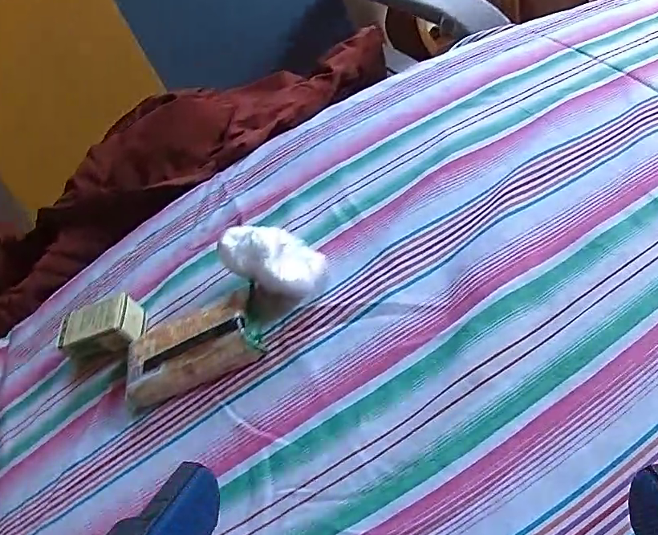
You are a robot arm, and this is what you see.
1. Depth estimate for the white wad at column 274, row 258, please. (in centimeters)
Somewhere near 29.4 centimeters.
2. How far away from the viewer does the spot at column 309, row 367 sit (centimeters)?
Maybe 27.2 centimeters.
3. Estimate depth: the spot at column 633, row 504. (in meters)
0.089 meters, roughly.
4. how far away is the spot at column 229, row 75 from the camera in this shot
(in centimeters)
I'd estimate 88.3 centimeters.
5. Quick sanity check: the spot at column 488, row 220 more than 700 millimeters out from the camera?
No.
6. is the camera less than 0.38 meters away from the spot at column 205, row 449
Yes.
